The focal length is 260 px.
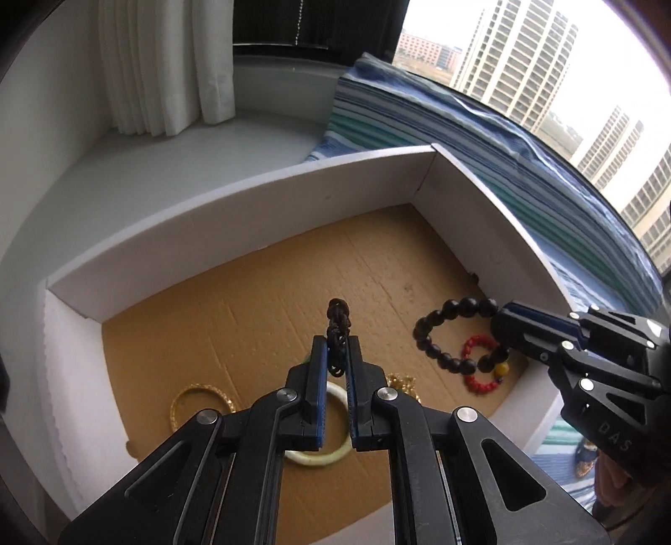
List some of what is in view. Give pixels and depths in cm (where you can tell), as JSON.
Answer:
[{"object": "pale window ledge", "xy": [167, 167]}, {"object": "white box", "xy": [234, 219], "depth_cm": 21.4}, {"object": "dark cord", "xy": [337, 322]}, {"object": "wide window", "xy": [523, 62]}, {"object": "black bead bracelet", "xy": [450, 336]}]

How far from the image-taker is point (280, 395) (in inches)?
2.98

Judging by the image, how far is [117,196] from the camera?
29.8 cm

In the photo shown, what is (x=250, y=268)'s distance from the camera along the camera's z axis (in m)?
0.263

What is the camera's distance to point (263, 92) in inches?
15.85

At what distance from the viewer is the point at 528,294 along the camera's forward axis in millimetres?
236

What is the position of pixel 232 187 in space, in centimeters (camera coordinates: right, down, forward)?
(-8.2, -7.3, 19.1)

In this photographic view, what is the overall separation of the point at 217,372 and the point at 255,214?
149mm

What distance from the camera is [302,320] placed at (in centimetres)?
24.4

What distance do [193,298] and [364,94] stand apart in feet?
1.316

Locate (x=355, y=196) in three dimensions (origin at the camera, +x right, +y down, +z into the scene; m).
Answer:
(0.024, -0.092, 0.285)

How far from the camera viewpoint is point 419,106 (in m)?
0.345

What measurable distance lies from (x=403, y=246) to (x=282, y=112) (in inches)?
14.66

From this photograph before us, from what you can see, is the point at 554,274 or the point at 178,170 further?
the point at 178,170

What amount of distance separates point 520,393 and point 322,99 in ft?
1.823

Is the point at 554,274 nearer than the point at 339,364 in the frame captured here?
No

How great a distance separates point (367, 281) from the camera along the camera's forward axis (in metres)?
0.276

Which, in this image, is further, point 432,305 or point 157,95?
point 157,95
